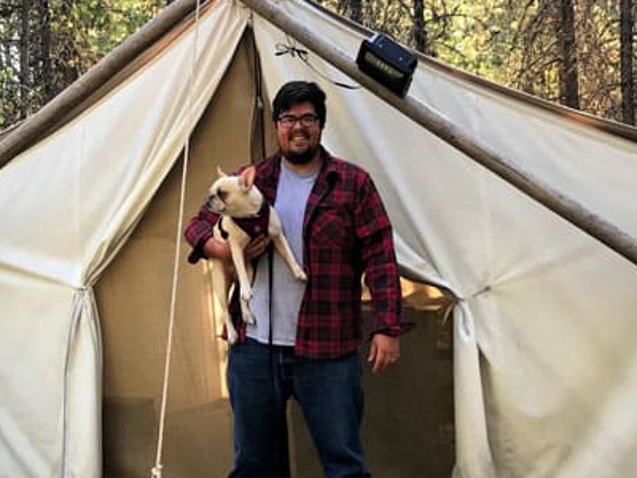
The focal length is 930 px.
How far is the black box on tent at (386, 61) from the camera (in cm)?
331.6
